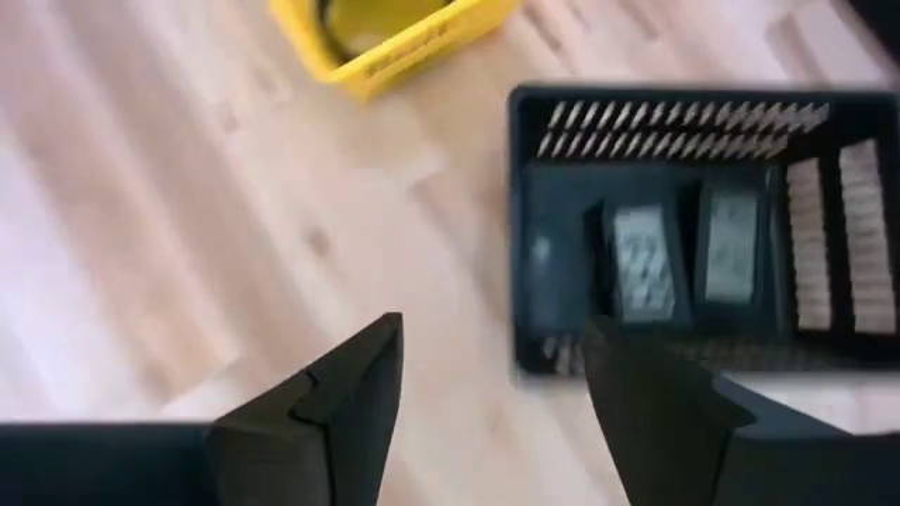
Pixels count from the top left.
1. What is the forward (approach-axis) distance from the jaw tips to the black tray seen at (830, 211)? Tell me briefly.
10.3 cm ahead.
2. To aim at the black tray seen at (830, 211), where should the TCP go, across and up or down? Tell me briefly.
Translate 16.1 cm to the right and 0.2 cm up.
